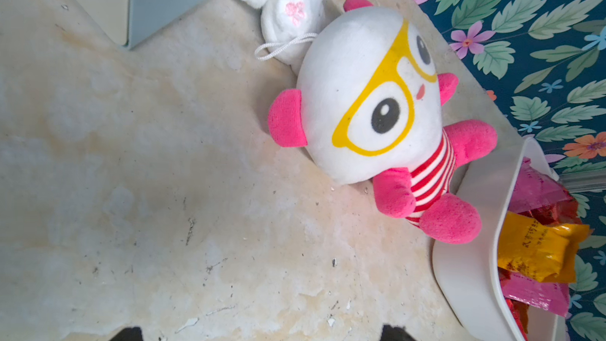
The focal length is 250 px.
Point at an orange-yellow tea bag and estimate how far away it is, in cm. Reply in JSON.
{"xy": [538, 250], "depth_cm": 23.5}
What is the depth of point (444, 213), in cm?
21.8
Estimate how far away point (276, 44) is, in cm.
19.9
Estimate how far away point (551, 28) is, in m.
0.371
